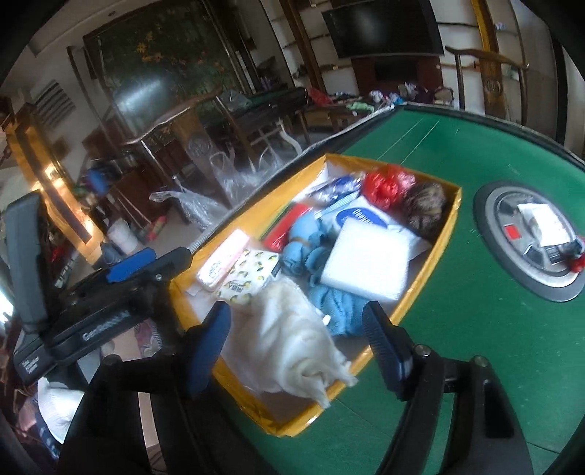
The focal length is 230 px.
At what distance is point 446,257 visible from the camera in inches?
8.02

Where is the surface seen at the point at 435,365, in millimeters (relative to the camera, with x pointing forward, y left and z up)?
(61, -51, -42)

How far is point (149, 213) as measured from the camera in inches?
87.96

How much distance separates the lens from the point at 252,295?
215 mm

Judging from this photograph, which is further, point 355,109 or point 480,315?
point 355,109

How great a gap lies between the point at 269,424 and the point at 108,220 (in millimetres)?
3225

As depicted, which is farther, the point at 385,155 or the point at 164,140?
the point at 164,140

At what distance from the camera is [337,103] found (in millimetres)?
2245

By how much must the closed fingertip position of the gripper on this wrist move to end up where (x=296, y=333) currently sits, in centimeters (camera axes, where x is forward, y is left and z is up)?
(0.5, 0.0, -1.7)

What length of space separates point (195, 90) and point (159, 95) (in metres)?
0.493

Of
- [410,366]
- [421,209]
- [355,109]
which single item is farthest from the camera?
[355,109]

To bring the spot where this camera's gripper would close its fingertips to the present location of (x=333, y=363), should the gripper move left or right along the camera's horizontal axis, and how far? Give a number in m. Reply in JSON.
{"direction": "right", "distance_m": 0.023}

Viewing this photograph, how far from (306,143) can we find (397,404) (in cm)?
264.5

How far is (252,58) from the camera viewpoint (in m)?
2.457

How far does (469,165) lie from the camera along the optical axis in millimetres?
291

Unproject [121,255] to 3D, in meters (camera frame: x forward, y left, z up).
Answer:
(2.203, 2.153, -0.098)

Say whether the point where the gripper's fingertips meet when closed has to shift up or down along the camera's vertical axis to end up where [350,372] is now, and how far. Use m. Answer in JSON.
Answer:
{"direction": "down", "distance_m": 0.045}

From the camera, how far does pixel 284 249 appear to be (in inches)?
9.70

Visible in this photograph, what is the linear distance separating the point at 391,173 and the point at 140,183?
2.651 meters

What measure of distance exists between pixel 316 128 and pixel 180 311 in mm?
2822

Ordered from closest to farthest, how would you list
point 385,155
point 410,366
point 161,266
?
point 410,366, point 161,266, point 385,155

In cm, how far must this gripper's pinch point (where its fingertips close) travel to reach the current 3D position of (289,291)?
4.0

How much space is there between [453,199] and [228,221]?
0.327 metres

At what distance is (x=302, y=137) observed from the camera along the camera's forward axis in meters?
2.499

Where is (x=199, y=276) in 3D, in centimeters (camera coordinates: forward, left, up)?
(22.2, 10.0, -3.0)

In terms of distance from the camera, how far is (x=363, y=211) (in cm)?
25.3

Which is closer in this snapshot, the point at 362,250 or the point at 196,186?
the point at 362,250
